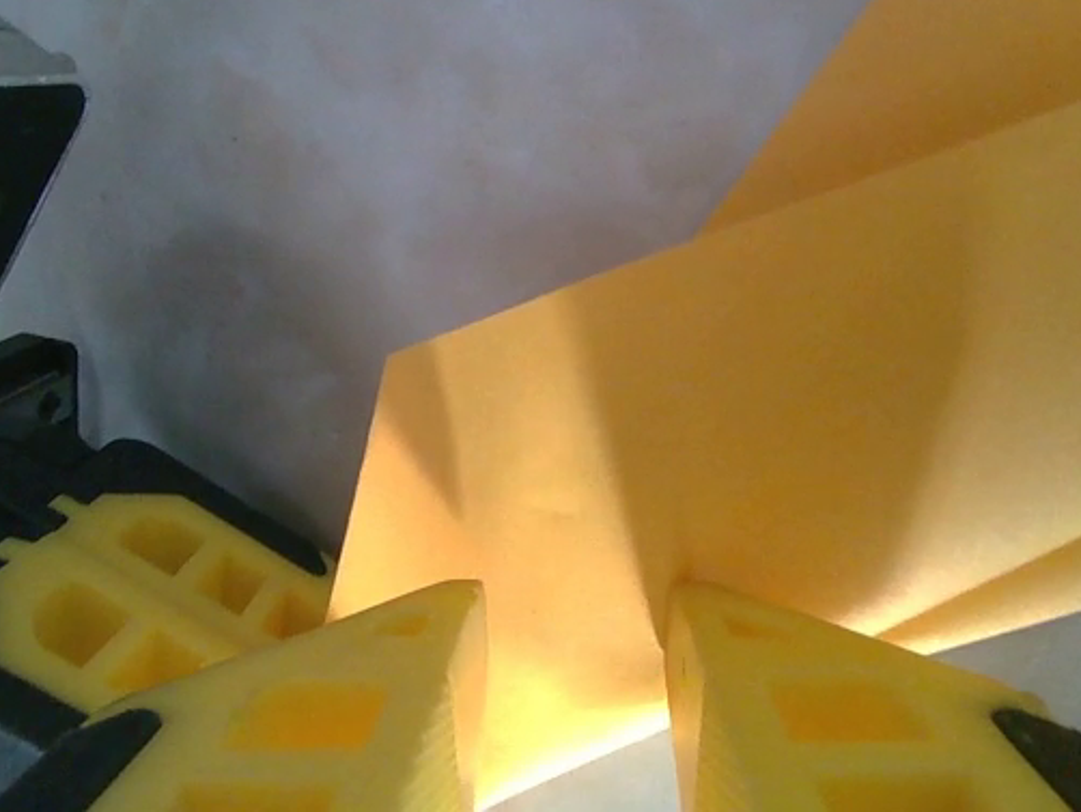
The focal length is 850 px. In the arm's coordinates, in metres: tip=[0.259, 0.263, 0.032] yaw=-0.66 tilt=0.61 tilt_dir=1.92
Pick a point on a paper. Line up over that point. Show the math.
Paper: pixel (843, 408)
Going straight down, the gripper lands at: (587, 616)
Error right in the image: about 0.025 m
Error up in the image: about 0.026 m
Image right, in the arm's axes = (cos(yaw), sin(yaw)) = (cos(-0.66), sin(-0.66)) = (0.790, -0.613)
Image up, in the arm's axes = (-sin(yaw), cos(yaw)) = (0.613, 0.790)
Move = error right * image right + error up * image up = 0.025 * (0.790, -0.613) + 0.026 * (0.613, 0.790) = (0.036, 0.005) m
New position = tip + move = (0.259, 0.263) + (0.036, 0.005) = (0.295, 0.268) m
Distance to move = sqrt(0.036^2 + 0.005^2) = 0.036 m
Lined up before the move (within 0.02 m)? 0.036 >= 0.02, so no
